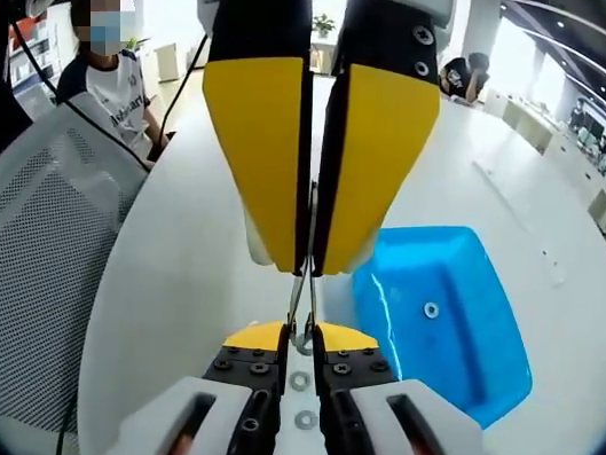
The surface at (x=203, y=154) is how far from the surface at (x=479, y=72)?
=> about 2.2 meters
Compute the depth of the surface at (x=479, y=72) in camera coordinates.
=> about 1.3 meters
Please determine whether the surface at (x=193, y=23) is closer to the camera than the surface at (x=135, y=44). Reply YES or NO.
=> NO
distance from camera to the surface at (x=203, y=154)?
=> about 0.3 meters
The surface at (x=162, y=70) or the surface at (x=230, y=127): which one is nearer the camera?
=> the surface at (x=230, y=127)
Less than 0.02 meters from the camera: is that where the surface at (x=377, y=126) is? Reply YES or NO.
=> NO
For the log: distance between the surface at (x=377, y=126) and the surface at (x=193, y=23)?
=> about 4.6 meters
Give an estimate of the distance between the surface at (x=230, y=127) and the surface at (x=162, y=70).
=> about 4.4 meters
